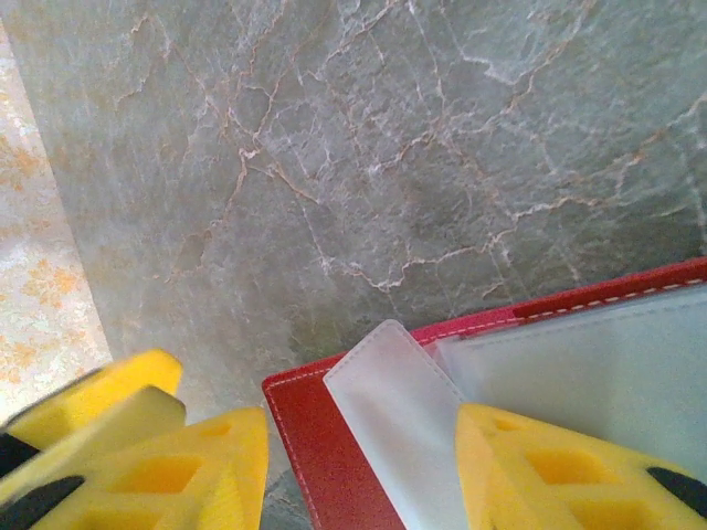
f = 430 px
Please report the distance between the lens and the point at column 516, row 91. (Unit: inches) 3.1 inches
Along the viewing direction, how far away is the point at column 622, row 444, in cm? 7.4 centimeters
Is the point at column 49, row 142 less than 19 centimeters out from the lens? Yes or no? no
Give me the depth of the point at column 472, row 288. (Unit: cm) 9.8 centimeters
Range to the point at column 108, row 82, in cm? 24.7 centimeters
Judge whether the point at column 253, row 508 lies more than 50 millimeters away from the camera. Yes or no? yes
